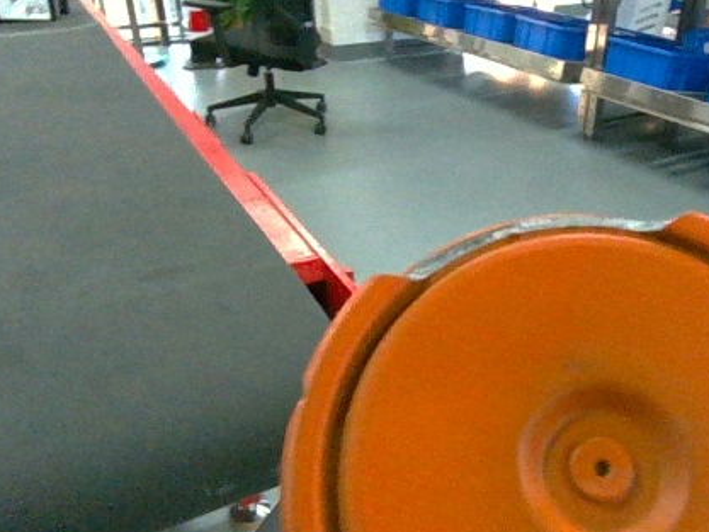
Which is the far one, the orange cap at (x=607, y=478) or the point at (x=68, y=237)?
The point at (x=68, y=237).
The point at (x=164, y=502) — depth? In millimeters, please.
Approx. 442 millimeters.
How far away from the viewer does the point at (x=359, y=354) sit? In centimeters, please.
Approx. 7.4 centimeters.
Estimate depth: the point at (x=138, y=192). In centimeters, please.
Approx. 76.6 centimeters.
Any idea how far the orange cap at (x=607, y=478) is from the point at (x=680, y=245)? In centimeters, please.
Approx. 2.5 centimeters.
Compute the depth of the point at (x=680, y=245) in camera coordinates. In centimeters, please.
Approx. 6.8 centimeters.
